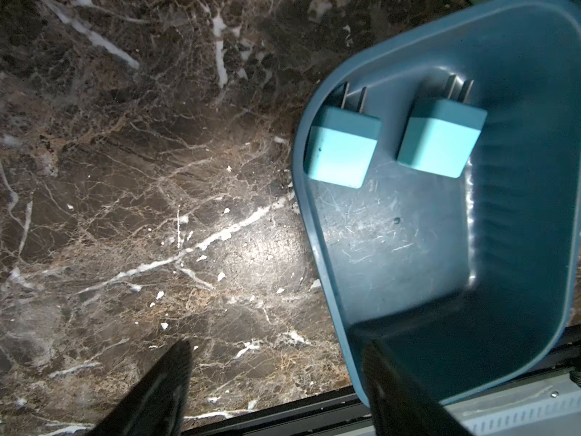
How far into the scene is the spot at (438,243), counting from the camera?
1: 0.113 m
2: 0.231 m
2
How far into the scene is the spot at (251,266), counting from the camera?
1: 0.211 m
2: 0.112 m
1
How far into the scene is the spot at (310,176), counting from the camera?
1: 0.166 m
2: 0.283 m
1
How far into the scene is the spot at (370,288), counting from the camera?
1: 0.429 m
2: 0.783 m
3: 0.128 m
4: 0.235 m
4
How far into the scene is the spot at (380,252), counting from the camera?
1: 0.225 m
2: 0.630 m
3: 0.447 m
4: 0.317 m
1
